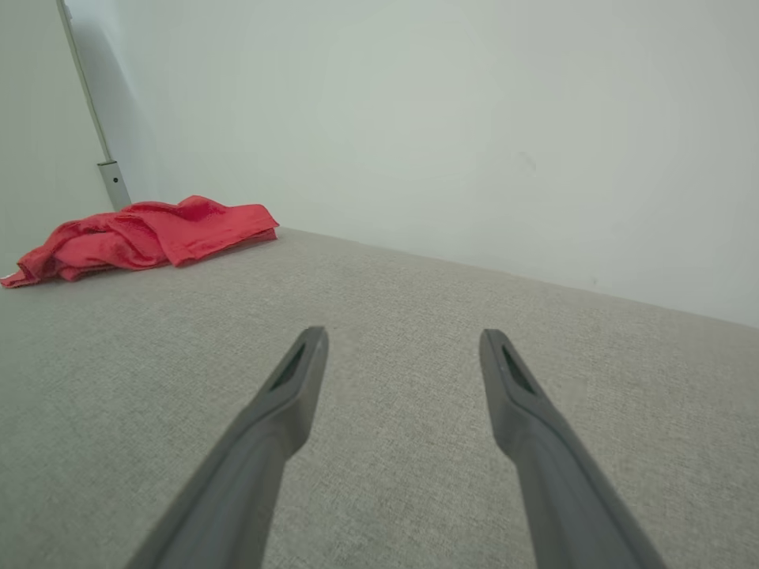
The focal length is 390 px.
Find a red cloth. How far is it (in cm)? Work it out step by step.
Position in the image: (141, 238)
Edges: (132, 205), (140, 268)
Size in the image = √((140 − 132)² + (268 − 205)²) = 64 px
Physical size ≈ 6.8 cm
Distance from the camera = focal length × physical size ÷ size in the image = 390 × 6.8 ÷ 64 = 41.4 cm
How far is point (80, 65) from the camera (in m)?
0.899
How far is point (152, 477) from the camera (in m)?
0.195
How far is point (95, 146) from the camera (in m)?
0.961
